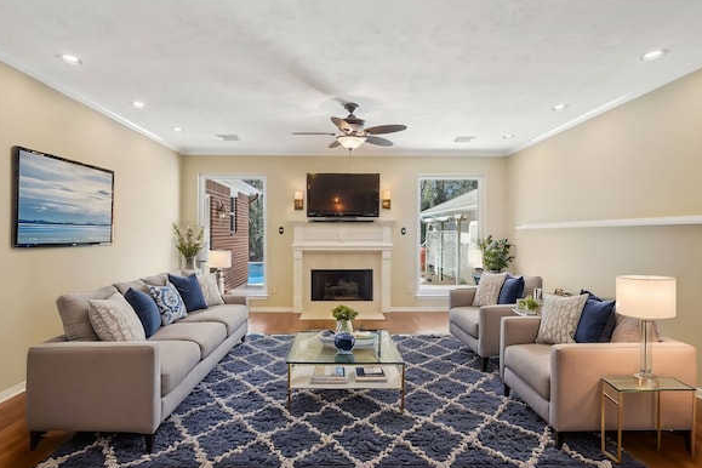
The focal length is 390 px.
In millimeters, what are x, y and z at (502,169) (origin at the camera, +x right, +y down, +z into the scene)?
(2655, -1137, 6843)

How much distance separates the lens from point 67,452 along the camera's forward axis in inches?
92.7

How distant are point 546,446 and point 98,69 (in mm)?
4520

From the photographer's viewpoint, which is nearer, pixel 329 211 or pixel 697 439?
pixel 697 439

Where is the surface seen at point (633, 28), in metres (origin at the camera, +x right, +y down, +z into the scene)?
(1.93, -1.41, 2.69)

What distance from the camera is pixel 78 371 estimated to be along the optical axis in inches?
93.8

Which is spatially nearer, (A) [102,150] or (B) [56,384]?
(B) [56,384]

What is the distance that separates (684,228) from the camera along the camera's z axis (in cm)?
334

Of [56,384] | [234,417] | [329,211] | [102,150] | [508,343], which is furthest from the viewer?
[329,211]

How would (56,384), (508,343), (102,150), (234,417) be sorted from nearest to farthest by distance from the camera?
(56,384), (234,417), (508,343), (102,150)

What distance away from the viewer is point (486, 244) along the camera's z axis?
6.58m

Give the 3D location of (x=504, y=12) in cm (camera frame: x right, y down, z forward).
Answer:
(98, -142, 250)

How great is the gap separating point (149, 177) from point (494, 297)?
192 inches

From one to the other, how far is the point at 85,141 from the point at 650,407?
5397mm

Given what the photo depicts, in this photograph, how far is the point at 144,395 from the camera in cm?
239

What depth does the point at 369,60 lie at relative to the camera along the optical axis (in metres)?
3.17

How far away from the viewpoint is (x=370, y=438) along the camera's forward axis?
257 centimetres

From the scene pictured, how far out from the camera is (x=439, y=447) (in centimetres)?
247

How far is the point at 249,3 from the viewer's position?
239cm

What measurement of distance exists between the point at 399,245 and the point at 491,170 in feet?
6.86

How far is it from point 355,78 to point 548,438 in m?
3.19

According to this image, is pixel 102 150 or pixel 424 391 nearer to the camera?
pixel 424 391

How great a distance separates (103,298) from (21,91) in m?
1.97
